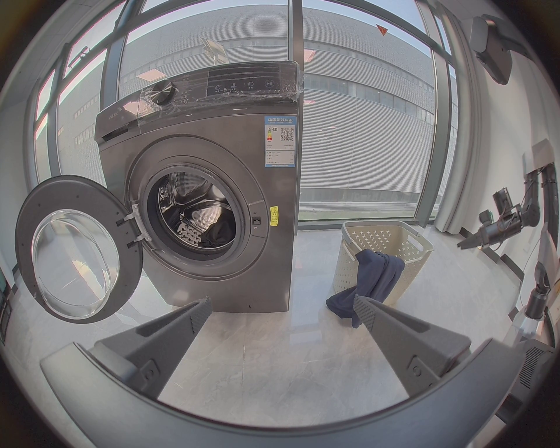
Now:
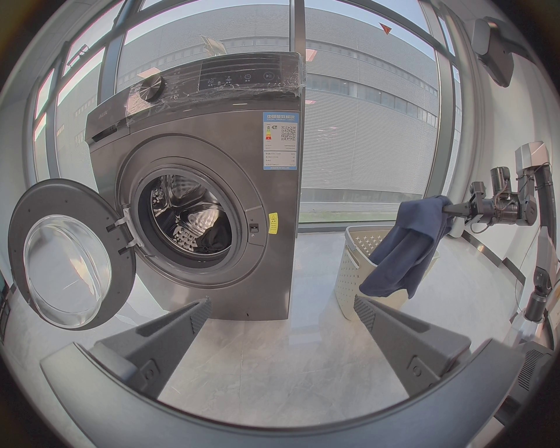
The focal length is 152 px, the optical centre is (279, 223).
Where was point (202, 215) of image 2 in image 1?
[205, 212]
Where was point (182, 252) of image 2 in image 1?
[188, 246]
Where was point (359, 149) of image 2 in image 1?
[356, 148]
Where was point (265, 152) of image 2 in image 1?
[266, 151]
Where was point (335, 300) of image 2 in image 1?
[334, 294]
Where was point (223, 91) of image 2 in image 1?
[229, 97]
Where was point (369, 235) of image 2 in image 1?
[366, 230]
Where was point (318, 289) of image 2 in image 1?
[318, 283]
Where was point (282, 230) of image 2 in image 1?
[282, 225]
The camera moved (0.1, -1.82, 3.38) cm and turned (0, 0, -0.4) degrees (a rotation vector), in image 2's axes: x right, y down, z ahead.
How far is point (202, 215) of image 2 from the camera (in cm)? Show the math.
Match in image 1: (205, 212)
Lens distortion: small
Without the rotation = (205, 212) rotated by (0, 0, 0.4) degrees = (205, 211)
Parallax in y = 211 - 215 = -4 px, too small to triangulate
Estimated depth ≈ 63.9 cm
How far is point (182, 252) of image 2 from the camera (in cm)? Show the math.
Match in image 1: (188, 246)
Lens distortion: too large to triangulate
Estimated depth ≈ 46.3 cm
